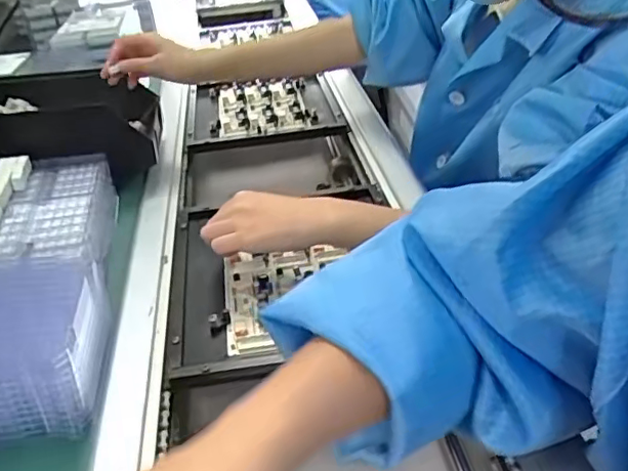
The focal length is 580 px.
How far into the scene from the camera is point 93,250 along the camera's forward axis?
0.515 m

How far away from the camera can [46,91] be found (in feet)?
2.358

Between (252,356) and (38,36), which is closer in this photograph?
(252,356)

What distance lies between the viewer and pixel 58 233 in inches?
21.35

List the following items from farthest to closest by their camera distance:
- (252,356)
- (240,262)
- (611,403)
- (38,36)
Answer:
(38,36)
(240,262)
(252,356)
(611,403)

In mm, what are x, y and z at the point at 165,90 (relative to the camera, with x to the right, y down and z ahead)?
(-206, -201, 792)

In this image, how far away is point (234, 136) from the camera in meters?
0.810

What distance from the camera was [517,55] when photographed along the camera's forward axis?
583mm

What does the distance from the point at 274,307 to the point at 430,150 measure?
0.475 metres

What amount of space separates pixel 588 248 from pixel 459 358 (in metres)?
0.094

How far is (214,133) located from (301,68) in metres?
0.155

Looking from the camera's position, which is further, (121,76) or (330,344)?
(121,76)

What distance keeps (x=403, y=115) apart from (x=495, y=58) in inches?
43.38

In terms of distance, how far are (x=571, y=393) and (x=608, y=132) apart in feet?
0.533

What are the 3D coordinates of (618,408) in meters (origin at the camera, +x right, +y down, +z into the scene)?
(0.150, 0.086, 0.297)

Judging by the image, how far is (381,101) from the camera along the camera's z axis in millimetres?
1610

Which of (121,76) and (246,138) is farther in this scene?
(246,138)

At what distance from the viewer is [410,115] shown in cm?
170.7

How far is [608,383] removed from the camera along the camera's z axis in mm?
296

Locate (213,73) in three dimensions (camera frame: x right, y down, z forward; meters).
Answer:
(-0.128, -0.207, 0.732)

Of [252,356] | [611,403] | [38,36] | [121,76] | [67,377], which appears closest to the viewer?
[611,403]

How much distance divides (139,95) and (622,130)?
0.577 metres

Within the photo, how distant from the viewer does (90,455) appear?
16.19 inches
